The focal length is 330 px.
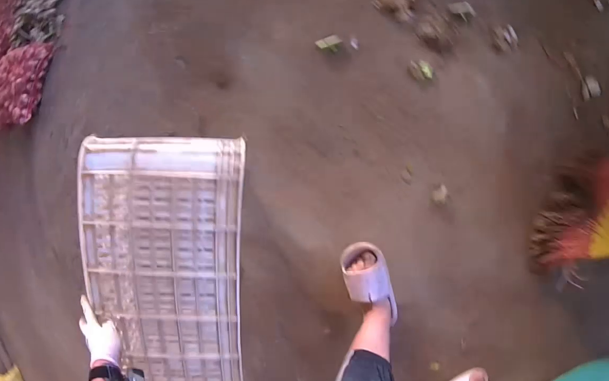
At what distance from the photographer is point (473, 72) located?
2.154ft

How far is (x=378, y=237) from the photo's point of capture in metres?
0.745

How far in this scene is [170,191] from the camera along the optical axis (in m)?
0.480

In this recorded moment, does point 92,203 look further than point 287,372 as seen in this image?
No

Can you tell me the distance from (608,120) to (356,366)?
855mm

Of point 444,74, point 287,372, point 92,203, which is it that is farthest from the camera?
point 287,372

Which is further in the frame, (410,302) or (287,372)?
(287,372)

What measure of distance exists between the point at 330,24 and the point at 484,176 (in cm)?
52.8

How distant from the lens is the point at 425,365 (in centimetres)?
74.7

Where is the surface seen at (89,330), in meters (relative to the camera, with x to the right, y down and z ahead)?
(-0.371, 0.226, 0.423)

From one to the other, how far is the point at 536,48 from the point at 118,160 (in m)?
0.925

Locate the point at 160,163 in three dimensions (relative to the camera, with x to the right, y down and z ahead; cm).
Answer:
(-22.9, -4.4, 47.7)

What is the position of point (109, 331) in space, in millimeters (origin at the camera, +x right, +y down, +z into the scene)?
(-326, 222, 425)

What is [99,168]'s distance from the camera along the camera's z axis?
1.450 ft

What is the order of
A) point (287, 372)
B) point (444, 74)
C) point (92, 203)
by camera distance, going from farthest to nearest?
point (287, 372)
point (444, 74)
point (92, 203)

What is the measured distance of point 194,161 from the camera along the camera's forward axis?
0.491m

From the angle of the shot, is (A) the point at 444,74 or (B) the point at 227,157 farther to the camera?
(A) the point at 444,74

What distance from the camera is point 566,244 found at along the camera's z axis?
0.576 m

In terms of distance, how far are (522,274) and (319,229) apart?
533 millimetres

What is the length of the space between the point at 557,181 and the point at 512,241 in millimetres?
191

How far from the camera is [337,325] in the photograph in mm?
802

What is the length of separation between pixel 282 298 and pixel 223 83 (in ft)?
2.016

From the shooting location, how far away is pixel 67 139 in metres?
1.056
